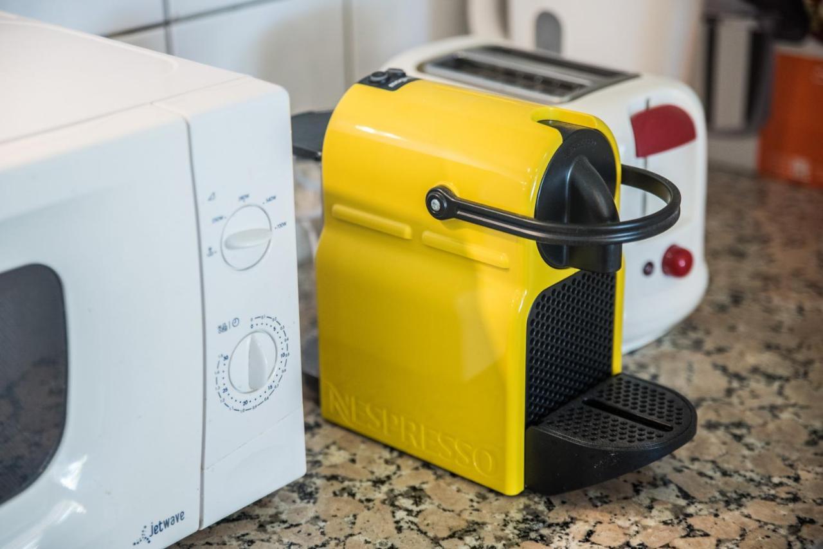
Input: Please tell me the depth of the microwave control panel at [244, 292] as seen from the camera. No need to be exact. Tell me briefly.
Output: About 937 mm.
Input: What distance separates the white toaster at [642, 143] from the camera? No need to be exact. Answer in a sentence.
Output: I'd estimate 1145 mm.
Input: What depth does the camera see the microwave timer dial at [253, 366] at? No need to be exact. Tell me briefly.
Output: Roughly 957 mm from the viewpoint.
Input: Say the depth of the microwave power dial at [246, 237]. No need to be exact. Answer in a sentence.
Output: The depth is 924 mm.
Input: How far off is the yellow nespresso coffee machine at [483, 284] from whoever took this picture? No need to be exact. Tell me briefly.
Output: Roughly 1000 mm from the viewpoint.
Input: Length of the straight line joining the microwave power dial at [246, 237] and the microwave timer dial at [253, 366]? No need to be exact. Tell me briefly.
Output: Close to 83 mm.
